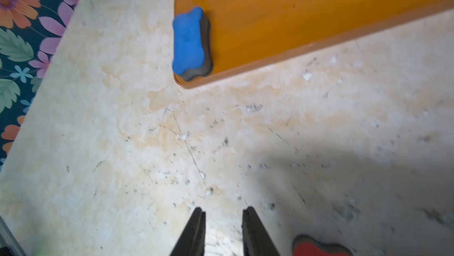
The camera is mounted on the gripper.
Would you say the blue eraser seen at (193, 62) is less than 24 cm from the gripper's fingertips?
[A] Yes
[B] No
[A]

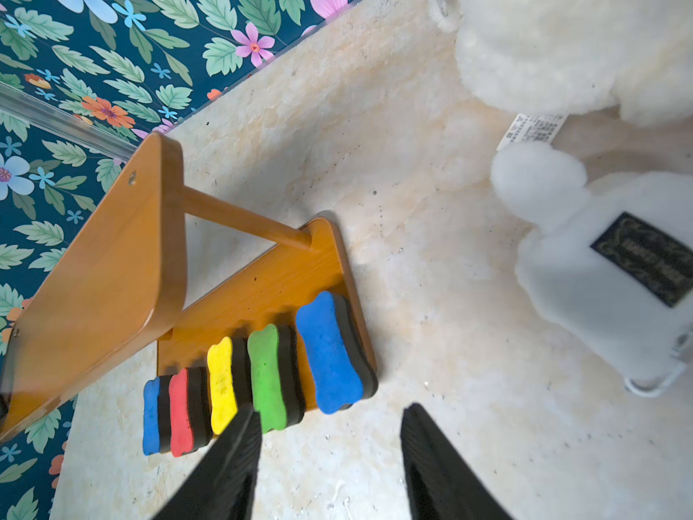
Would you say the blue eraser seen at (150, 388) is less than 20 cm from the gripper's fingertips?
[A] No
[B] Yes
[A]

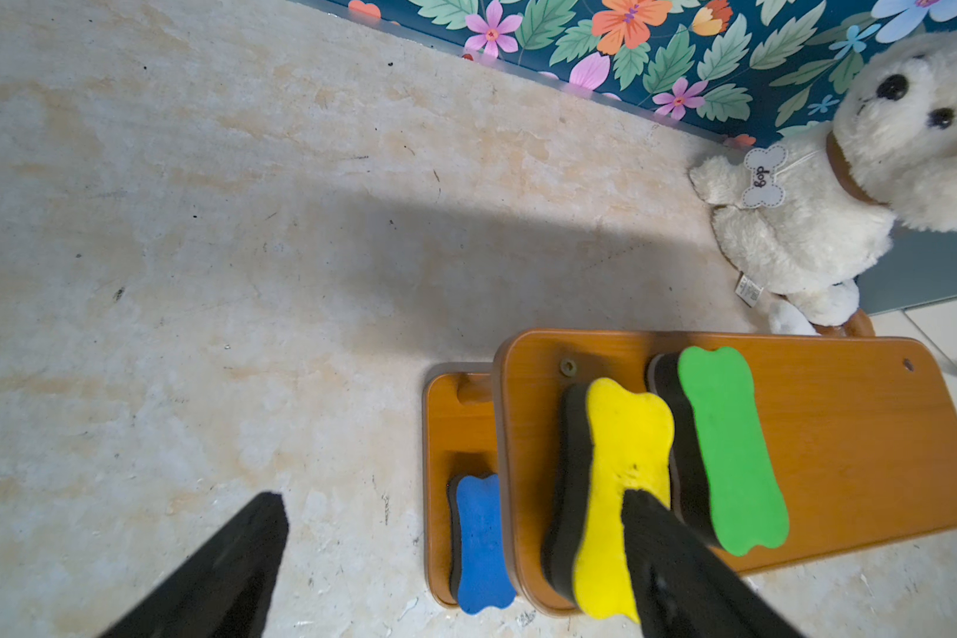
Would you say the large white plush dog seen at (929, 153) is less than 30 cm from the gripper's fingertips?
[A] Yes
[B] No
[B]

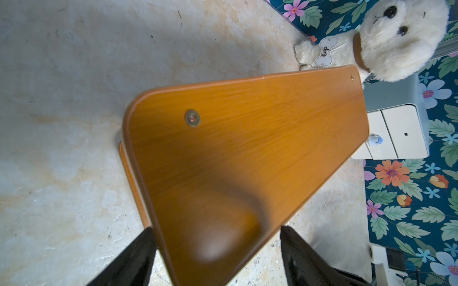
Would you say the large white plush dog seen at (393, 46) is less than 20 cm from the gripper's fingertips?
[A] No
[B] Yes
[A]

